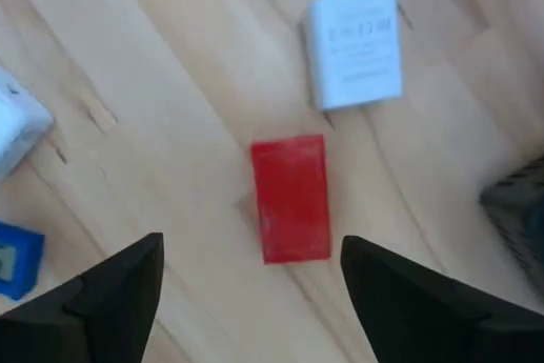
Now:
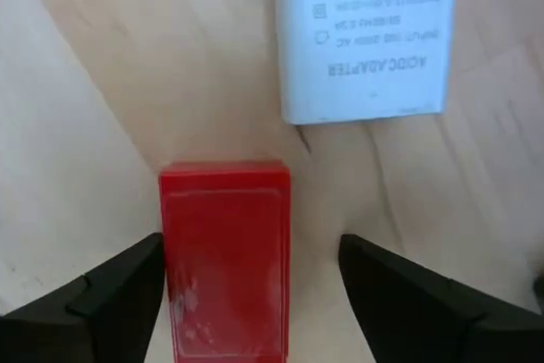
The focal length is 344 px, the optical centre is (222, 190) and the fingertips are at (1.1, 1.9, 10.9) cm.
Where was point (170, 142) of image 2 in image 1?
[249, 131]
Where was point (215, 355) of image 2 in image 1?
[288, 253]
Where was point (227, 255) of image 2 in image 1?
[289, 190]
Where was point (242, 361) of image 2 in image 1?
[305, 255]
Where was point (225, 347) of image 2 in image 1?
[294, 247]
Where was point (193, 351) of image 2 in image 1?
[275, 252]
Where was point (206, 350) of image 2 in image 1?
[283, 250]
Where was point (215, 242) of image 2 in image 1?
[281, 183]
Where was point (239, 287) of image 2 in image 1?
[297, 209]
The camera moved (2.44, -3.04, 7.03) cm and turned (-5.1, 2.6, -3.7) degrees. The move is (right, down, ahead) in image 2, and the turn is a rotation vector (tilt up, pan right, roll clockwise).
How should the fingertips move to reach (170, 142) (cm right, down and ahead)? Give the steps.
In image 1: (249, 131)
Lens distortion: small
Without the rotation = (249, 131) rotated by (5.1, -2.6, 3.7) degrees = (239, 101)
Parallax in x = 239 - 170 = 69 px
Pixels from centre = 239 - 222 = 17 px
Depth = (focal length · move right - pixels from centre · move ahead) / parallax = (344 · 2.44 - 17 · 7.03) / 69 = (839.36 - 119.51) / 69 = 719.85 / 69 = 10.4 cm
Right of the camera = (x - centre x) · depth / focal length = (170 - 222) · 10.4 / 344 = -1.6 cm
Down from the camera = (y - centre y) · depth / focal length = (142 - 190) · 10.4 / 344 = -1.5 cm
From the fingertips = (right, down, depth) - fingertips = (-1.6, -1.5, 10.4) - (1.1, 1.9, 10.9) = (-2.7, -3.4, -0.5) cm
Is that point where the fingertips would close? no
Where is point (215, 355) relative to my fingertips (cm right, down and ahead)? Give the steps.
In image 1: (288, 253)
Lens distortion: small
Without the rotation = (288, 253) rotated by (5.1, -2.6, 3.7) degrees = (268, 225)
Parallax in y = 225 - 355 = -130 px
Pixels from centre = 225 - 190 = 35 px
Depth = (focal length · move down - pixels from centre · move ahead) / parallax = (344 · (-3.04) - 35 · 7.03) / (-130) = (-1045.76 - 246.05) / (-130) = -1291.81 / (-130) = 9.9 cm
Right of the camera = (x - centre x) · depth / focal length = (215 - 222) · 9.9 / 344 = -0.2 cm
Down from the camera = (y - centre y) · depth / focal length = (355 - 190) · 9.9 / 344 = 4.7 cm
From the fingertips = (right, down, depth) - fingertips = (-0.2, 4.7, 9.9) - (1.1, 1.9, 10.9) = (-1.3, 2.8, -1.0) cm
Is that point where the fingertips would close? no
